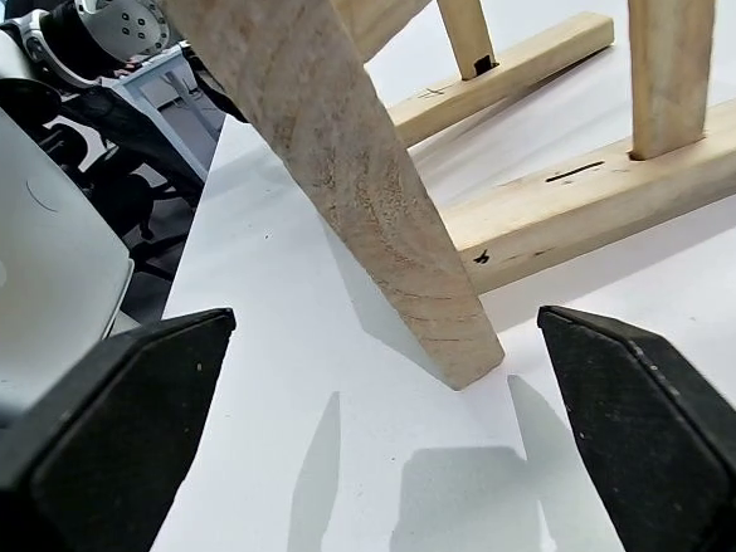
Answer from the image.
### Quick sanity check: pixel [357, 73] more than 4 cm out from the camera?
yes

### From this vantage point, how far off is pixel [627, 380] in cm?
The distance from the camera to pixel [627, 380] is 6.4 cm.

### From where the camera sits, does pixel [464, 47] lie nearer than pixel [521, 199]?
no

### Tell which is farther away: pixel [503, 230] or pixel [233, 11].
Comparing pixel [503, 230] with pixel [233, 11], the object at greater depth is pixel [503, 230].

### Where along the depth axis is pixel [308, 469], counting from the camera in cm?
Pixel [308, 469] has a depth from the camera of 15.2 cm.

